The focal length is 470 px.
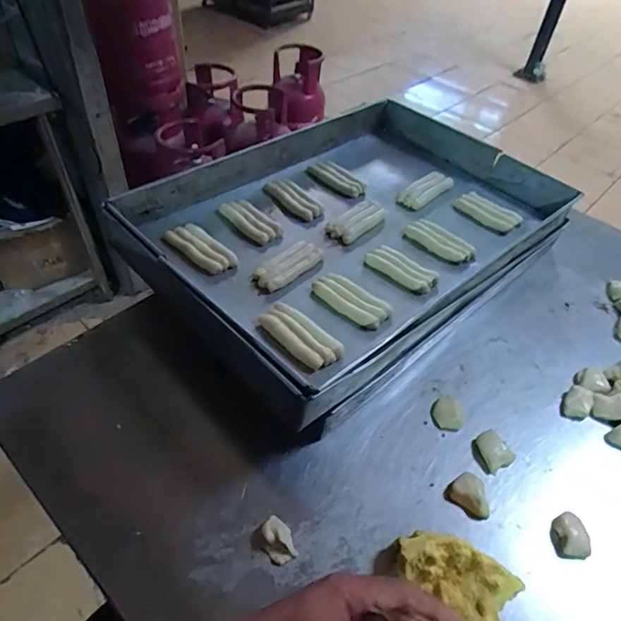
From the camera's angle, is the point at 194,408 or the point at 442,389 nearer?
the point at 442,389

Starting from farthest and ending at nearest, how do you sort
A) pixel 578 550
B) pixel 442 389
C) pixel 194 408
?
1. pixel 194 408
2. pixel 442 389
3. pixel 578 550

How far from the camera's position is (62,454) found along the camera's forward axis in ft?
2.02

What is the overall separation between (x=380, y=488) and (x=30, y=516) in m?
1.27

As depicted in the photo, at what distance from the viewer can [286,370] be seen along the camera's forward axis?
17.89 inches

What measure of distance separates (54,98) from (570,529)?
5.276 feet

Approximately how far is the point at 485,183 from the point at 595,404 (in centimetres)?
44.3

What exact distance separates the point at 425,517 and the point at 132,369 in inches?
16.45

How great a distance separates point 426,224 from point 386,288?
148mm

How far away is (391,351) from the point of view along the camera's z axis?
0.52m

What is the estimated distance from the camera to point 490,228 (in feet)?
2.50

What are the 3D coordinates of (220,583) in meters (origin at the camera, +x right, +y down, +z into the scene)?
(-0.085, 0.257, 0.438)

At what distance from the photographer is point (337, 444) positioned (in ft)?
1.81

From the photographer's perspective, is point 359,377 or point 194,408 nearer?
point 359,377

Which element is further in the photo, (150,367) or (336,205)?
(336,205)

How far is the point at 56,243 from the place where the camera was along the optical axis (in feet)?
5.80

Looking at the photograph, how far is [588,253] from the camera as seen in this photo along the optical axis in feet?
2.81

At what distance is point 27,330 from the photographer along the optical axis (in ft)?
6.01

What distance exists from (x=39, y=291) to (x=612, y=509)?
1.93 meters

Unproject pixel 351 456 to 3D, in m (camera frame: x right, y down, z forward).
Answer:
(0.047, 0.170, 0.541)

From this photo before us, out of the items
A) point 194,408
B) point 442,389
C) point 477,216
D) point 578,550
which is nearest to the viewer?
point 578,550

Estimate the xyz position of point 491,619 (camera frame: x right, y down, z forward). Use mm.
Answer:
(164, 280, 423)

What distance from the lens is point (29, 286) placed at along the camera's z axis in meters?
1.84
